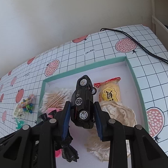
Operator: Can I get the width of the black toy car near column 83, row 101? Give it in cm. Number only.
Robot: 2.8
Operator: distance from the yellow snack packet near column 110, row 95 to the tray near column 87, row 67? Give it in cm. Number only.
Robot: 9.1
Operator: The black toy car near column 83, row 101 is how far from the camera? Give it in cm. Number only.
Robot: 10.6
